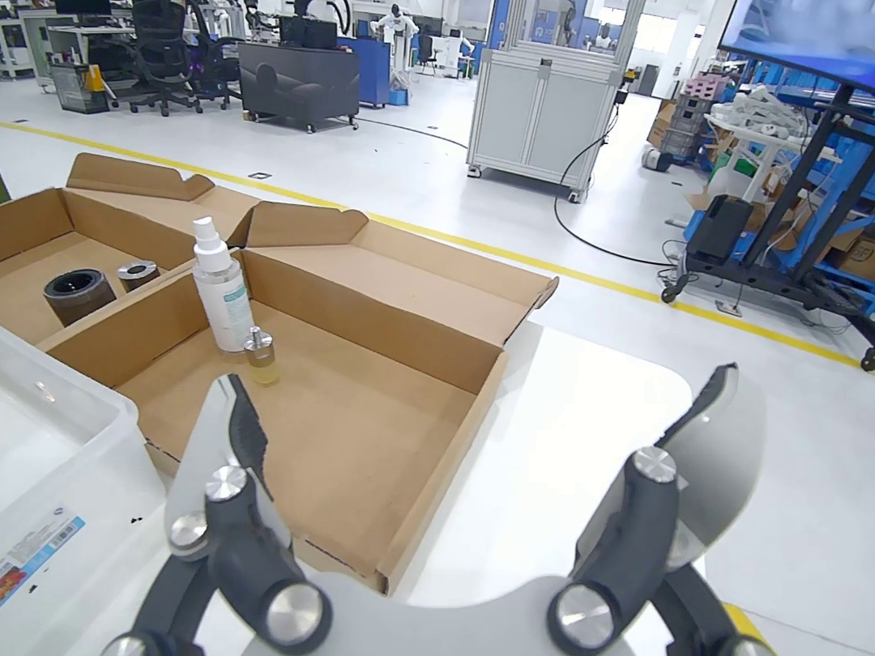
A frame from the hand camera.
A horizontal scan of the image sees the matching plain metal cylinder @ [72, 295] before the white spray bottle @ [216, 274]. At which edge, left or right, does the scan finish?
[a] right
[b] left
Answer: a
Could the gripper sweep through the whole right half of the photo and hit the white spray bottle @ [216, 274]?
[a] no
[b] yes
Answer: a
